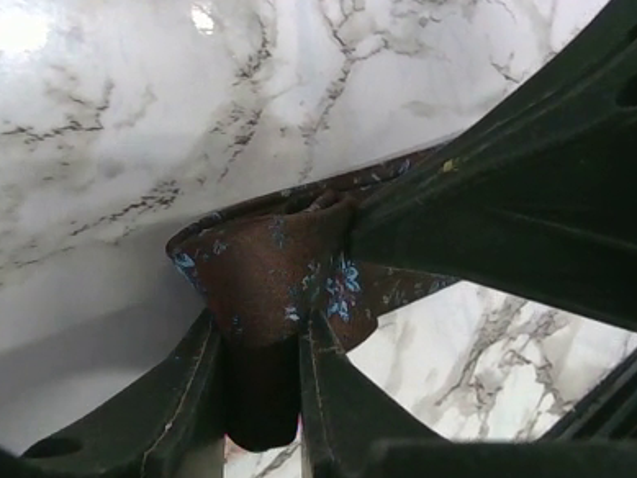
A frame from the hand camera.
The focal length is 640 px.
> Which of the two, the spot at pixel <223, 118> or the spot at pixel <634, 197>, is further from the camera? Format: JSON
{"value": "spot at pixel <223, 118>"}
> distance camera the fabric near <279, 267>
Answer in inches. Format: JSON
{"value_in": 5.5}
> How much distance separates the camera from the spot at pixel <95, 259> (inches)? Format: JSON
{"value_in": 6.1}
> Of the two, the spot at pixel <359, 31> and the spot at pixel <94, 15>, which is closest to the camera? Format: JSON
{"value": "spot at pixel <94, 15>"}
